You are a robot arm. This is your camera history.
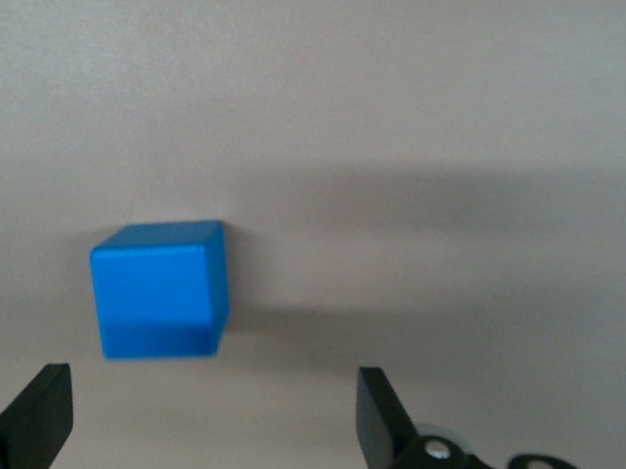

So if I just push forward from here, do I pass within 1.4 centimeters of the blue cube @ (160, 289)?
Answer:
no
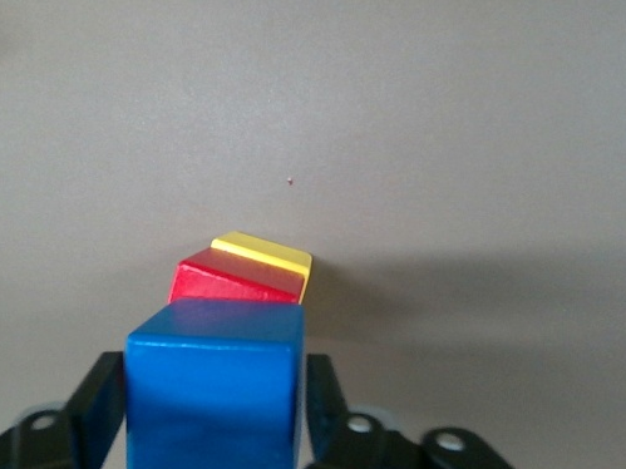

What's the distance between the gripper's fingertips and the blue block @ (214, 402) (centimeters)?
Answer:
It's 2.9 centimeters.
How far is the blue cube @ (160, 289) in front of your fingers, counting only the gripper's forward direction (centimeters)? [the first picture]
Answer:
The blue cube @ (160, 289) is 4.2 centimeters ahead.
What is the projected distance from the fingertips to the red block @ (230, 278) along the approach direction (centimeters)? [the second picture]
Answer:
Approximately 3.1 centimeters.
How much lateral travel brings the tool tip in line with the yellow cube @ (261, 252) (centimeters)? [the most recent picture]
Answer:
Looks like 1.7 centimeters right.
